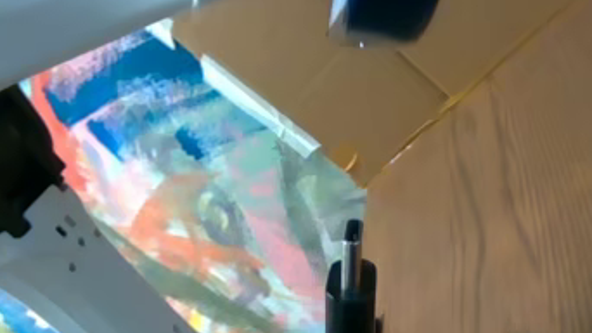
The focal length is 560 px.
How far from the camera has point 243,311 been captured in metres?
1.193

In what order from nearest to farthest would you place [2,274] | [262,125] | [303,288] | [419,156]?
[2,274] → [419,156] → [262,125] → [303,288]

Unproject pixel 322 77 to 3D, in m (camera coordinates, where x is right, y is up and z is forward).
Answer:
(0.045, 0.140, 0.909)

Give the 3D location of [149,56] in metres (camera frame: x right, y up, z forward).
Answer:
(-0.239, 0.179, 0.968)

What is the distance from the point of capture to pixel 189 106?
1003 millimetres

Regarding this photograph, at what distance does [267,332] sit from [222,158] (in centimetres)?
41.9

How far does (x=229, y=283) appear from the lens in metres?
1.164

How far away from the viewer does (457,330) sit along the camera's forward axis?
499 millimetres

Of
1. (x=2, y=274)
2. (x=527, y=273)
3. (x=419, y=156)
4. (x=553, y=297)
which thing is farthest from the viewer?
(x=419, y=156)

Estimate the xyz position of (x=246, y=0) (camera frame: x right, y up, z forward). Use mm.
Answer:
(-72, 246, 876)

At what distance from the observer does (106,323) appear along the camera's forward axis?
35.6 centimetres

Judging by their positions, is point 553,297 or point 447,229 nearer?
point 553,297

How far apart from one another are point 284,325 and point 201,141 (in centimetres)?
44.3

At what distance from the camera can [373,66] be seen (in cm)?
88.4

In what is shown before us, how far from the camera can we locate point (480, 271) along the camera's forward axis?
531mm

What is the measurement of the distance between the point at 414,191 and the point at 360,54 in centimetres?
23.4

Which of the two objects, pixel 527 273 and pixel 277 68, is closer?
pixel 527 273

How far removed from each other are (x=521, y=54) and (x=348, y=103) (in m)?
0.274

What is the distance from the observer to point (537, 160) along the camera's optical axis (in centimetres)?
57.1

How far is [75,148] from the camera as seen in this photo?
3.527 feet

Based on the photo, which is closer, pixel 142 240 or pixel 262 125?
pixel 262 125

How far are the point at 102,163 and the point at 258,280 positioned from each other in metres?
0.376

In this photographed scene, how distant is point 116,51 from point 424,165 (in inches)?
21.33
